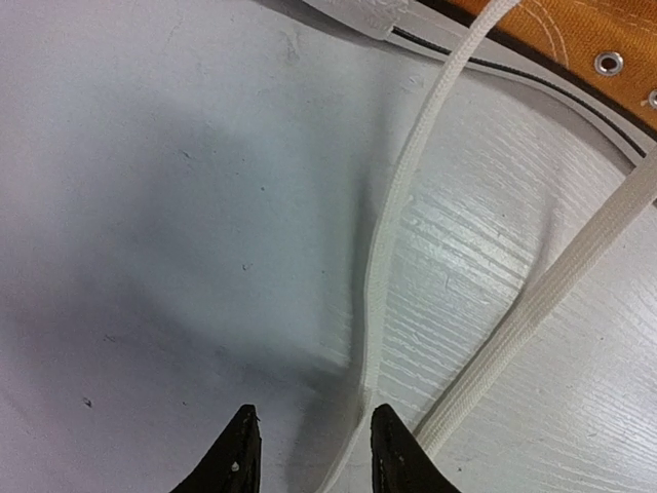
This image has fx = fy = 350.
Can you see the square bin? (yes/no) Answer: No.
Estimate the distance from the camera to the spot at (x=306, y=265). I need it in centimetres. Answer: Around 11 centimetres.
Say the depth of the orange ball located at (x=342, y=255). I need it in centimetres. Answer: I don't see the orange ball anywhere in the frame.
